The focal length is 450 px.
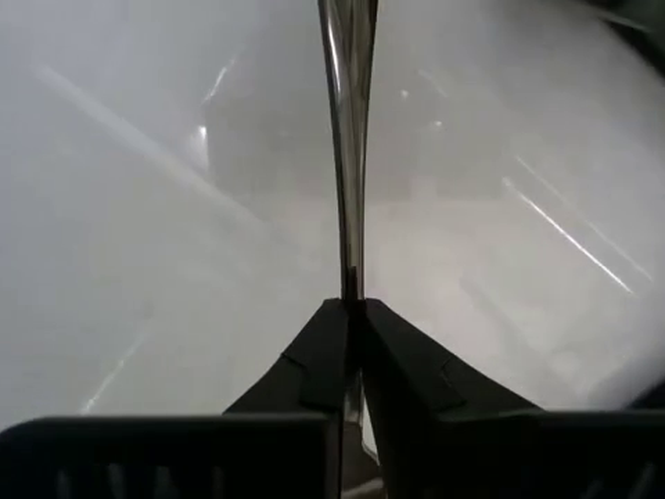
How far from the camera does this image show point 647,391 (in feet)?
0.656

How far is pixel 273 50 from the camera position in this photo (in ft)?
0.492

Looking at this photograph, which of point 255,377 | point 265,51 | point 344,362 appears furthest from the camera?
point 255,377

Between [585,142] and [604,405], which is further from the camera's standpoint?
[604,405]

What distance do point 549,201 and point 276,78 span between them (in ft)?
0.352

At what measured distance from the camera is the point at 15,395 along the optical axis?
20.6 centimetres

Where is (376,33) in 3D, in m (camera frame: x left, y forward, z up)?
(-0.014, 0.146, 0.069)

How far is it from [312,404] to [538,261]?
0.470ft

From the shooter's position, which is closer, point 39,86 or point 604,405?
point 39,86

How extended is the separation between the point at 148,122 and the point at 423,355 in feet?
0.430

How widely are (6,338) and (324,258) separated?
0.146 m

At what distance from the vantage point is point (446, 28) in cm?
14.7

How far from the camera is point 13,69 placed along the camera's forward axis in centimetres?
15.3

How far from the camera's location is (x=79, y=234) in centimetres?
17.5

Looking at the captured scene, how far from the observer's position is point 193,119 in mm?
159

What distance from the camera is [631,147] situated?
0.160m

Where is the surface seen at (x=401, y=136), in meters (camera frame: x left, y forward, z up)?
(-0.024, 0.160, 0.039)

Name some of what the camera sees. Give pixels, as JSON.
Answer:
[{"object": "dark fork handle", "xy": [349, 125]}]
